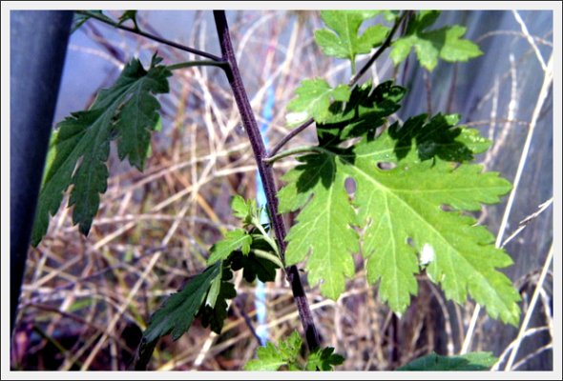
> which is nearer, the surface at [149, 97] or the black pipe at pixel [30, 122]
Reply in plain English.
Of the two, the surface at [149, 97] and the black pipe at pixel [30, 122], the one nearest the camera is the black pipe at pixel [30, 122].
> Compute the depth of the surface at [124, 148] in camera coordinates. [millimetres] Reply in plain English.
The camera sees the surface at [124, 148] at a depth of 542 millimetres.
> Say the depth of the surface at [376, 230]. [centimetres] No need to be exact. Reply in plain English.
The z-distance from the camera to the surface at [376, 230] is 51 centimetres.
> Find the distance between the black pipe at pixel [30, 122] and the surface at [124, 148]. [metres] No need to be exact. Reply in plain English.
The segment joining the black pipe at pixel [30, 122] and the surface at [124, 148] has a length of 0.16 metres.
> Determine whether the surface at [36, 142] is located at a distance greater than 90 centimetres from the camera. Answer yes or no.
No.
